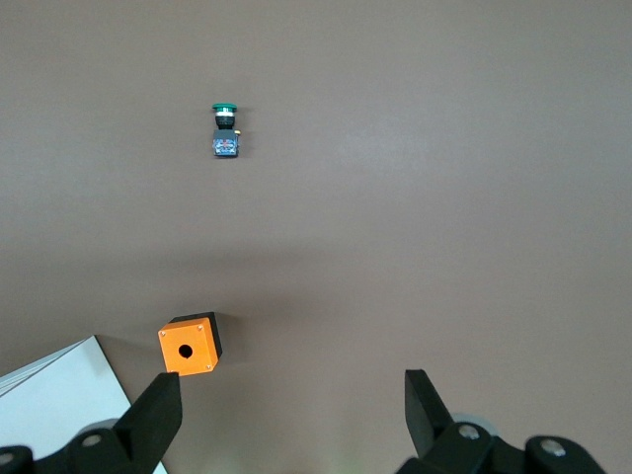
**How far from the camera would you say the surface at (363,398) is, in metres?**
0.669 m from the camera.

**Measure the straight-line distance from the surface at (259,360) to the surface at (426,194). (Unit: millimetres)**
I'd say 401 mm.

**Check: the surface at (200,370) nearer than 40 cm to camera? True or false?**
false

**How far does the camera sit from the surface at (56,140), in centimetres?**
61.9 cm, roughly.

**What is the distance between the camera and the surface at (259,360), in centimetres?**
66.4 cm.

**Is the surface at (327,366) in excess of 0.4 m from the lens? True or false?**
true

